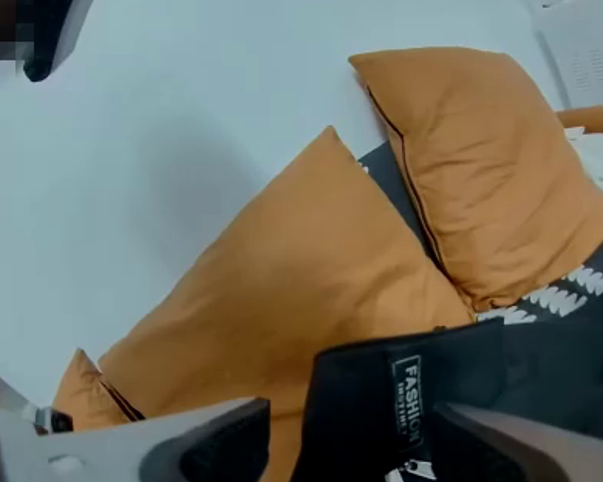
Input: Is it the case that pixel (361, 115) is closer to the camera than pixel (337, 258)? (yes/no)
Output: No
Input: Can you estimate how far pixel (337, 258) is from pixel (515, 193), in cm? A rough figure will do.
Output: 29cm
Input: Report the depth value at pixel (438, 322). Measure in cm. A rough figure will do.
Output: 26cm
